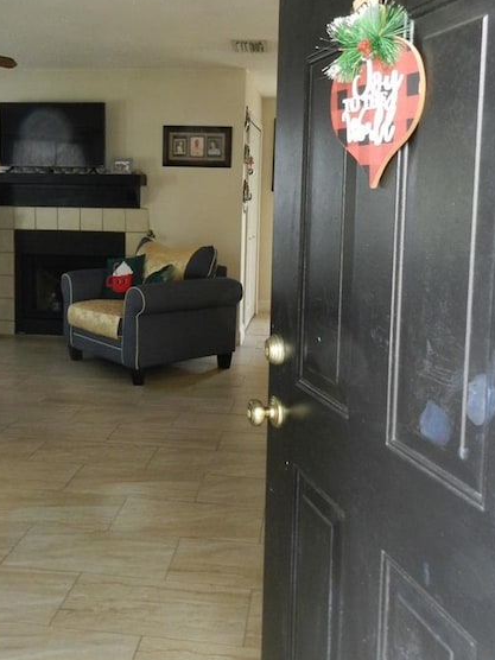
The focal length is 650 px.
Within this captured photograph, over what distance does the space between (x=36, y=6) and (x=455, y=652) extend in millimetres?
4086

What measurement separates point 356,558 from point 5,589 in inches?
63.3

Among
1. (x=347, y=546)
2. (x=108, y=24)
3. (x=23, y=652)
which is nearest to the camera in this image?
(x=347, y=546)

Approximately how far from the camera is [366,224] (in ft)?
3.31

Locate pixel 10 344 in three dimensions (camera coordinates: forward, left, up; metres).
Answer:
(5.77, 2.12, -0.13)

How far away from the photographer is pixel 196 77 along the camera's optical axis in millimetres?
5620

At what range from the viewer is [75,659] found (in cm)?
196

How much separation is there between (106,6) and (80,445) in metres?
2.60

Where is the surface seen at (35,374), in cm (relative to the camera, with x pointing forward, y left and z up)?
(488, 160, -33)

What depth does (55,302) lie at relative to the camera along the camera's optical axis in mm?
6121

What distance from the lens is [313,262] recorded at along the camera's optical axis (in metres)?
1.20

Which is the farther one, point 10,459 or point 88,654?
point 10,459

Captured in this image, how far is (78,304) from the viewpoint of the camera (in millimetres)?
5055

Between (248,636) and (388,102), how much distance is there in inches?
68.3

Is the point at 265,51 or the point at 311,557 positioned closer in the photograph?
the point at 311,557

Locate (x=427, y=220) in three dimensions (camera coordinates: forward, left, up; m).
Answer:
(0.86, -0.24, 0.15)

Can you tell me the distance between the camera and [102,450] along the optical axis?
350cm

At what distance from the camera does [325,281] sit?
116 centimetres

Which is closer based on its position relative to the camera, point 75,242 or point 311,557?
point 311,557

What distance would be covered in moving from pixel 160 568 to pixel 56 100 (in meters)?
4.72

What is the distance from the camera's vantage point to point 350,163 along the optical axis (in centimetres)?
105

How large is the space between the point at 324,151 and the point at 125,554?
1882 mm

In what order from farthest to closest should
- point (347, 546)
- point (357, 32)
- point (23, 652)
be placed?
point (23, 652) → point (347, 546) → point (357, 32)
